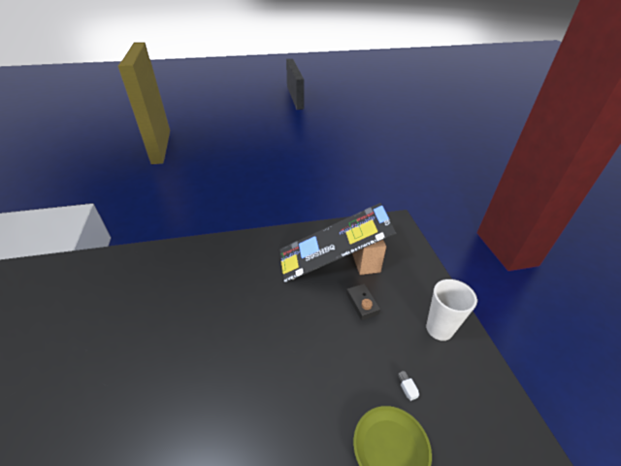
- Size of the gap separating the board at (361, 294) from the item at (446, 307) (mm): 84
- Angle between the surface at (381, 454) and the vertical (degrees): 90
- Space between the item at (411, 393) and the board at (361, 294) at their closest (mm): 115
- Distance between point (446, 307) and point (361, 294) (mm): 166
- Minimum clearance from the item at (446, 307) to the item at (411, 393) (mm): 93
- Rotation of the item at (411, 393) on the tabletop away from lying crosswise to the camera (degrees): 71
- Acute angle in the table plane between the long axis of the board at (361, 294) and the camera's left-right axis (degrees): 69
